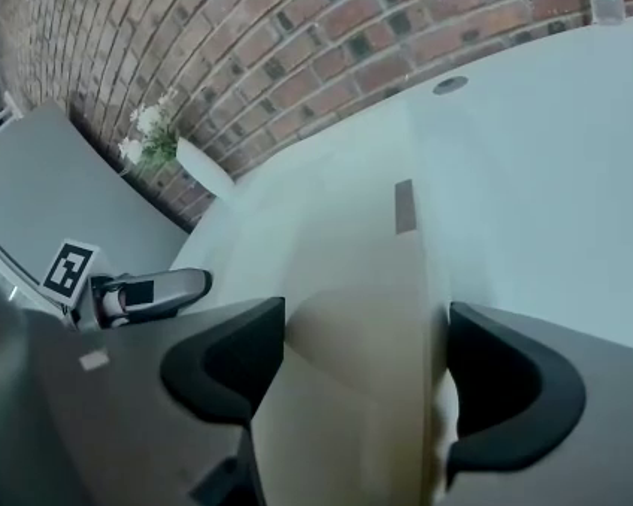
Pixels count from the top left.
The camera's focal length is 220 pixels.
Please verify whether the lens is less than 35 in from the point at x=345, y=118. Yes
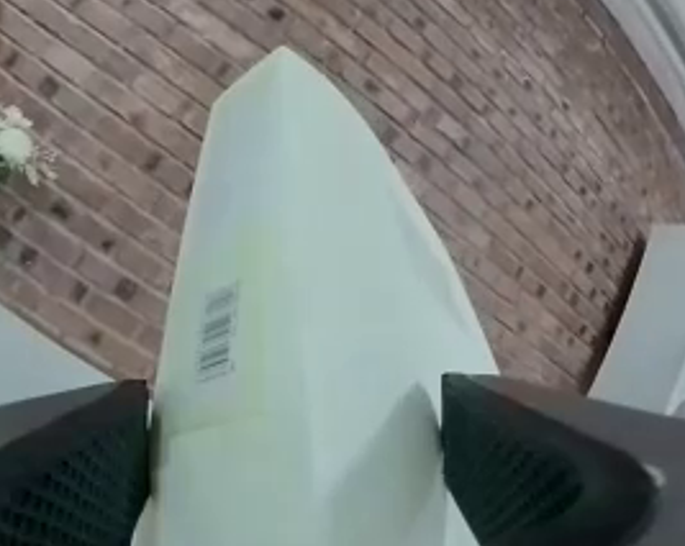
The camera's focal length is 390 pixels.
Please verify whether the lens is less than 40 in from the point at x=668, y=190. No
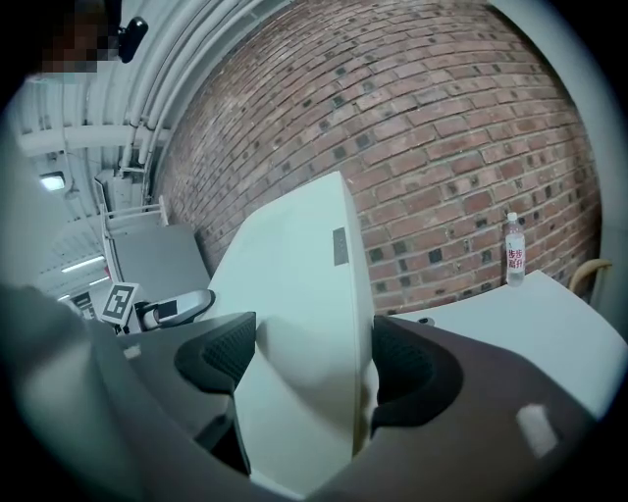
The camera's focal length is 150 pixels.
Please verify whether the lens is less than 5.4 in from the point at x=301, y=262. Yes
